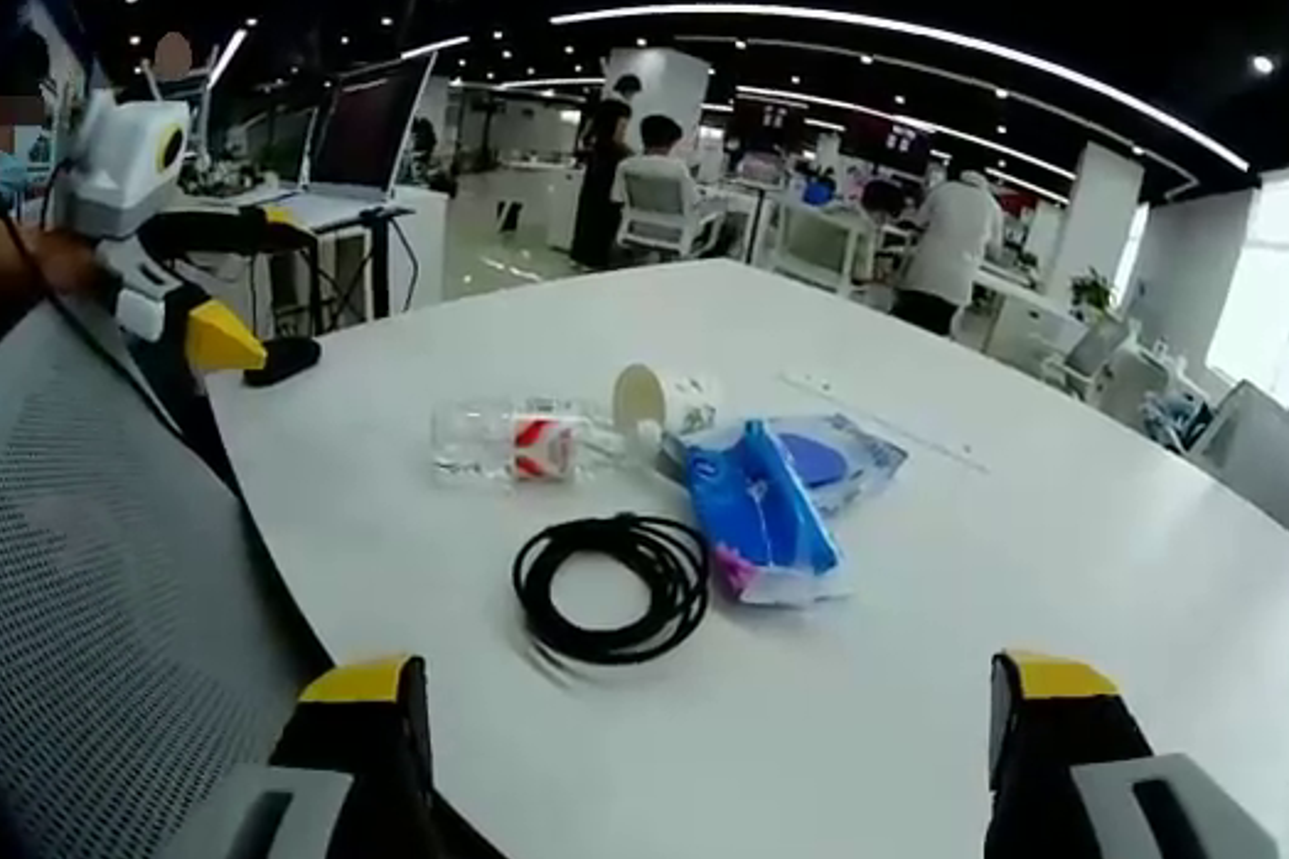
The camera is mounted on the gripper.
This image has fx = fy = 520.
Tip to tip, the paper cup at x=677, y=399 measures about 9.0 centimetres.
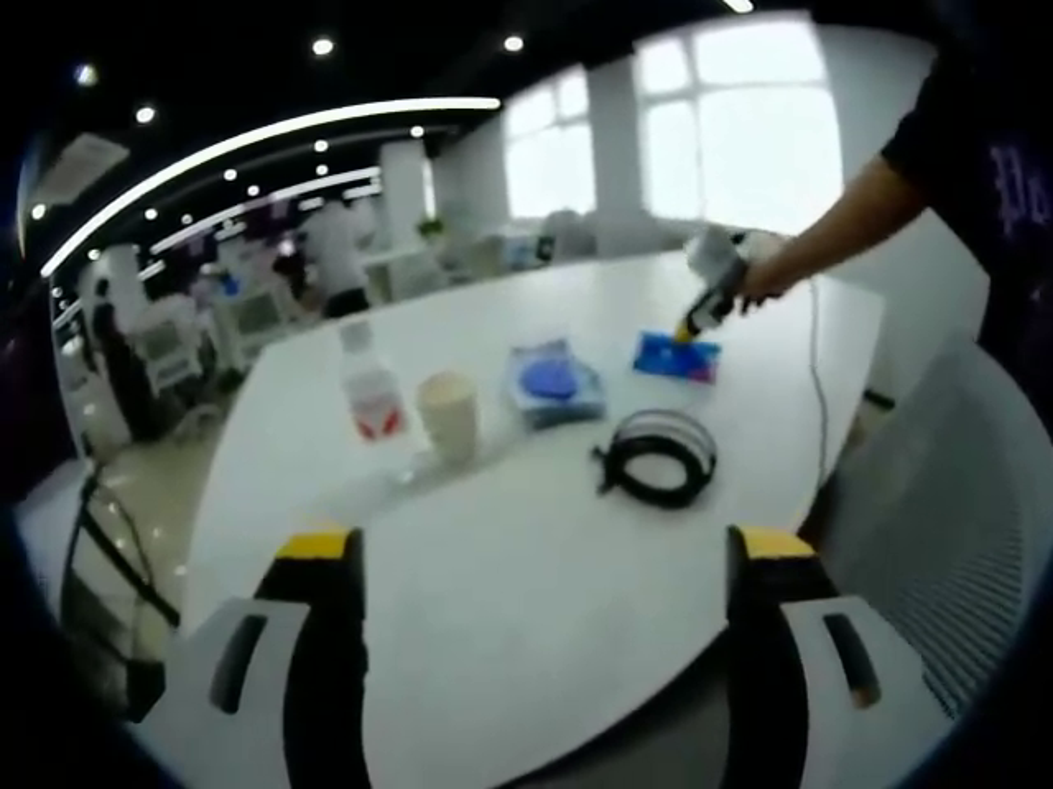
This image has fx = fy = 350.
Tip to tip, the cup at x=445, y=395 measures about 10.2 centimetres.
